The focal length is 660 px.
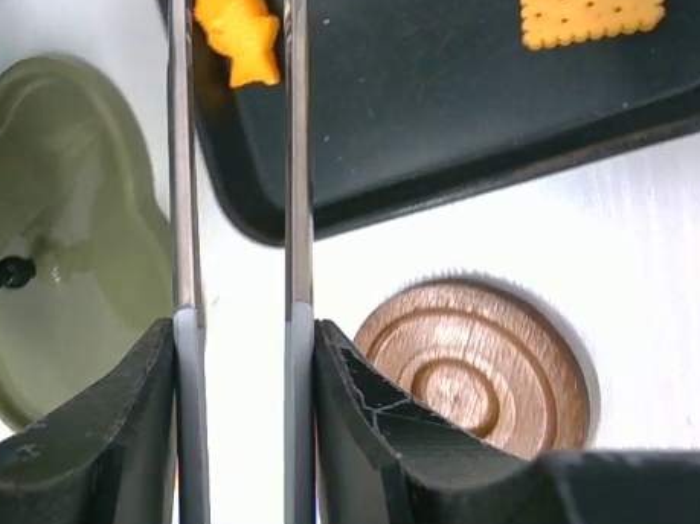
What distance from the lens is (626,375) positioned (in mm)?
281

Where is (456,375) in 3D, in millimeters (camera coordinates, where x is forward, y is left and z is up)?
(307, -47, -51)

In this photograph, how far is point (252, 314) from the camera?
0.365m

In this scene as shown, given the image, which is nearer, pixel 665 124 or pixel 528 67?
pixel 665 124

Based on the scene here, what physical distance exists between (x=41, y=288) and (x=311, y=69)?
10.26 inches

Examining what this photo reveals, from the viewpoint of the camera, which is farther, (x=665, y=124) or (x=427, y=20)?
(x=427, y=20)

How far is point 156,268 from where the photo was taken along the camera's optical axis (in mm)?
380

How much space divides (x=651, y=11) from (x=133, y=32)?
26.4cm

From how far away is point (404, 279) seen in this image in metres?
0.317

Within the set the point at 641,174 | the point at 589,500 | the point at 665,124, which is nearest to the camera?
the point at 589,500

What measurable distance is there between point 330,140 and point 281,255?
0.067 meters

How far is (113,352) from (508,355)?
257 millimetres

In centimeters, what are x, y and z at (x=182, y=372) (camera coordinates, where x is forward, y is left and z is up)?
(11.5, 3.0, -2.0)

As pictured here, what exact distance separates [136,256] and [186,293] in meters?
0.277

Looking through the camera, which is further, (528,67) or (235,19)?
(235,19)

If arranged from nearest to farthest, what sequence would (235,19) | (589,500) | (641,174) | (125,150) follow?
(589,500), (641,174), (235,19), (125,150)

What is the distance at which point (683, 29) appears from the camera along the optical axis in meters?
0.249

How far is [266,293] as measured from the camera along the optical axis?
0.357 m

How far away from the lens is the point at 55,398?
45.8 cm

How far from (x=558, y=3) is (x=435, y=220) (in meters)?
0.099

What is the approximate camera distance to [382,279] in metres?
0.322

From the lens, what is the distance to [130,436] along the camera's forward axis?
0.079m

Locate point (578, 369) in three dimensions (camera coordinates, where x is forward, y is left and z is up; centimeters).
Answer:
(28.5, -9.2, -4.4)
